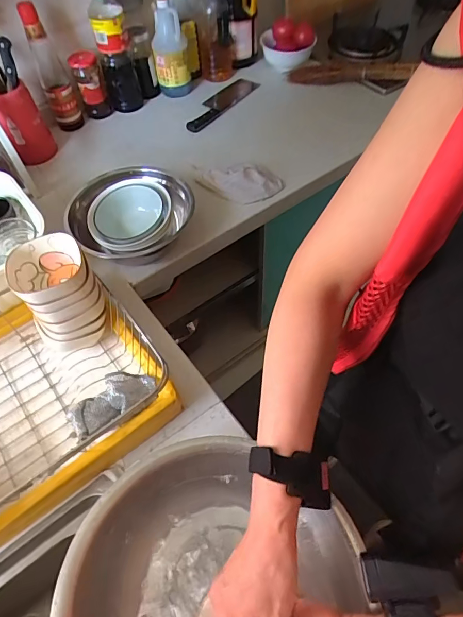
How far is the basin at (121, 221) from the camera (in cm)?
73.9
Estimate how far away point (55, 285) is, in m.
0.530
